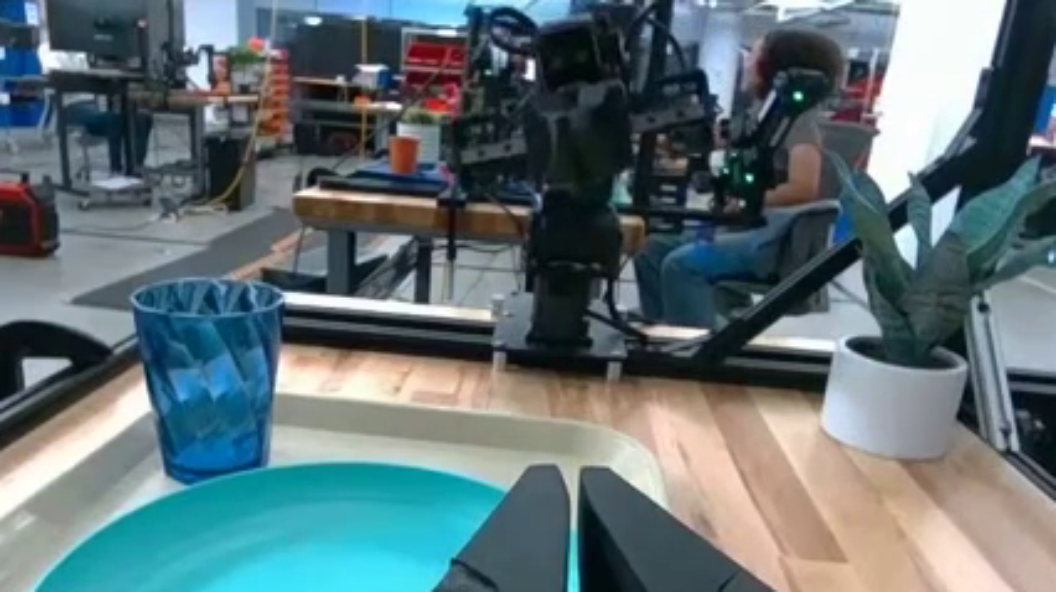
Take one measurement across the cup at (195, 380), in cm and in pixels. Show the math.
Real span ≈ 7.4 cm
Endpoints: (147, 380), (276, 380)
Apparent span = 276 - 147 = 129 px
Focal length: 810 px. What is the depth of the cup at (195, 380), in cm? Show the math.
Distance = focal length * real span / apparent span = 810 * 7.4 / 129 = 46.5 cm
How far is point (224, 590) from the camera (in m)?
0.383
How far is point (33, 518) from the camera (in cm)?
42.9
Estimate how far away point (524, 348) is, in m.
0.748
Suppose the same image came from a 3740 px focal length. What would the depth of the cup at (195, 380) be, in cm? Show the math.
Distance = focal length * real span / apparent span = 3740 * 7.4 / 129 = 214.5 cm
